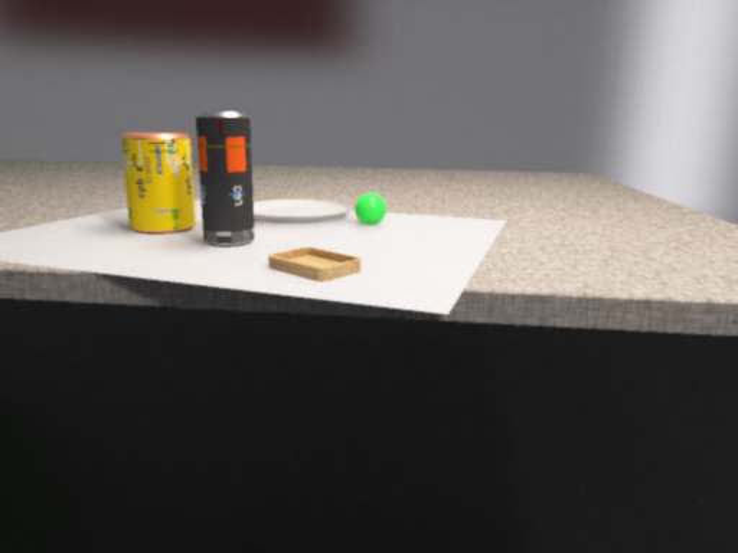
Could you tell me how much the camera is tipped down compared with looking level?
15°
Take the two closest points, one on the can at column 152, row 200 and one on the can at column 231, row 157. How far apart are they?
2.2 inches
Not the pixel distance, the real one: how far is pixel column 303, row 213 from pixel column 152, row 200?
8.3 inches
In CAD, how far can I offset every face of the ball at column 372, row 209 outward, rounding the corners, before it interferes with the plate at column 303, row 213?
0.9 inches
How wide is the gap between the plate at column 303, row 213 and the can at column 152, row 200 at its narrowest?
2.6 inches
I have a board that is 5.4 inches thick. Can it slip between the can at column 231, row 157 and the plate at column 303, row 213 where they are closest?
No
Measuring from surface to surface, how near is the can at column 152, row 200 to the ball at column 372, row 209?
7.6 inches
